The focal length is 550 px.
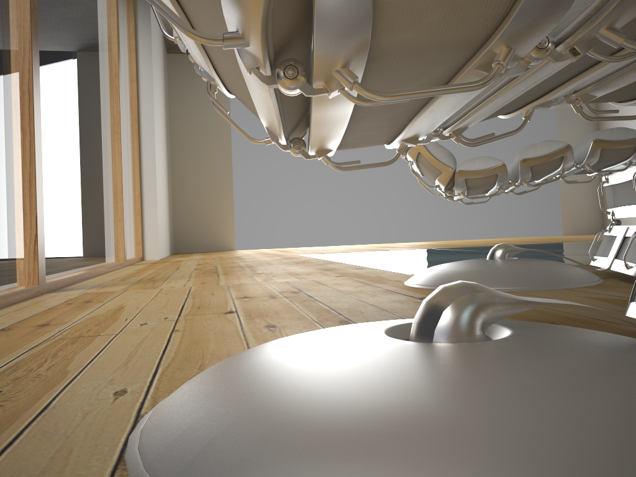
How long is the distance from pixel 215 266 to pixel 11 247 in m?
1.61

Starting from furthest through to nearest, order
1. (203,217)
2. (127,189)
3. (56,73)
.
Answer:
1. (203,217)
2. (127,189)
3. (56,73)

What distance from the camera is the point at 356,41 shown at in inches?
11.3

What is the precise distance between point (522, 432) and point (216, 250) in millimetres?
6635

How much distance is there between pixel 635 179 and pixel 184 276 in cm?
172

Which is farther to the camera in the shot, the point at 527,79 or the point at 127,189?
the point at 127,189

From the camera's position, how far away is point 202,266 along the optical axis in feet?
10.6

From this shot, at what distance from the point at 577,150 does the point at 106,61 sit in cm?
280

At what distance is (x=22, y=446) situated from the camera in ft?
1.43

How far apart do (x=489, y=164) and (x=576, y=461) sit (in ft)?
3.77

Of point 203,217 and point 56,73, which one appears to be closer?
point 56,73

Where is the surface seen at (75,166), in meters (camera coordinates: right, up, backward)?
(-1.06, 0.24, -2.41)

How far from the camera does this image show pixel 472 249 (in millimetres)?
3979

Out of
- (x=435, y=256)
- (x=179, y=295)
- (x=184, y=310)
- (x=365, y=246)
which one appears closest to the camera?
(x=184, y=310)

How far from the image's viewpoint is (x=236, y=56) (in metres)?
0.38

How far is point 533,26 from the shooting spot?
0.97ft

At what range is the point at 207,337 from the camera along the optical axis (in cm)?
88

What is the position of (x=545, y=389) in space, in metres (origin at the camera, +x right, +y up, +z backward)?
(0.14, -0.11, -0.35)

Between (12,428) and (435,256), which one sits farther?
(435,256)

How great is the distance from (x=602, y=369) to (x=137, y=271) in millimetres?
2849

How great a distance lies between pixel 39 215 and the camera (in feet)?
5.90

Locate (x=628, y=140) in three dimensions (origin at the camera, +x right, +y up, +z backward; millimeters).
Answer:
(721, 189, -1277)

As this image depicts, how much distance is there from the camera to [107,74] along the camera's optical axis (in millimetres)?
3326
